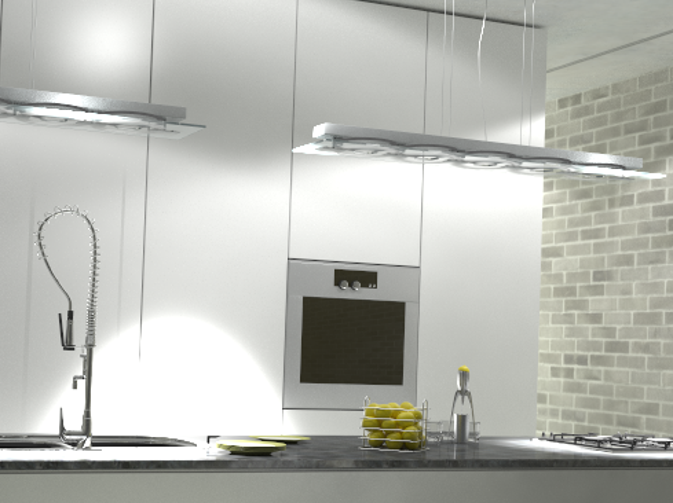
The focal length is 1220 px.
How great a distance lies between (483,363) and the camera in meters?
6.12

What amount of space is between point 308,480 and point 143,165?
2232 mm

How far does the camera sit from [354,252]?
5.84 m

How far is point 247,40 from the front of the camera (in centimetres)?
566

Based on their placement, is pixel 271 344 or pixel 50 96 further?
pixel 271 344

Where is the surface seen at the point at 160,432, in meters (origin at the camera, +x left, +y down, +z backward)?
(0.78, 0.81, -5.37)

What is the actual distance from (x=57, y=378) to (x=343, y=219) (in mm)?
1558

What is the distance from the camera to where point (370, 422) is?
160 inches

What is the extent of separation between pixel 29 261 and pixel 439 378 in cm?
209

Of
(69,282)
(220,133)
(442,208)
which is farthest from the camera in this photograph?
(442,208)

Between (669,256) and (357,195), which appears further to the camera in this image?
(669,256)

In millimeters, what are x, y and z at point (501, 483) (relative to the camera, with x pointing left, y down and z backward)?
(-522, 737, -3889)

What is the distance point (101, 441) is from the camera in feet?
13.6

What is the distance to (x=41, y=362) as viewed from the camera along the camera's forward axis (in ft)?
16.9

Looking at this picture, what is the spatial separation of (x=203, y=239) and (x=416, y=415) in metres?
1.77

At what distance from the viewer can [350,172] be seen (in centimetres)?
585

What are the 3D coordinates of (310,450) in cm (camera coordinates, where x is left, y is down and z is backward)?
(9, 64, -393)

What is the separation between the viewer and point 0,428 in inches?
199

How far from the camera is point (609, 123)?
7.66 metres

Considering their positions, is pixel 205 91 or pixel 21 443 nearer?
pixel 21 443

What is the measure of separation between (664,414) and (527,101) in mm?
2035

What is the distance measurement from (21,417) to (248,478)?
1923 mm

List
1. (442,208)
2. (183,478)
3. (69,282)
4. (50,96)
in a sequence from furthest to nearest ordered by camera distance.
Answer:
(442,208)
(69,282)
(50,96)
(183,478)
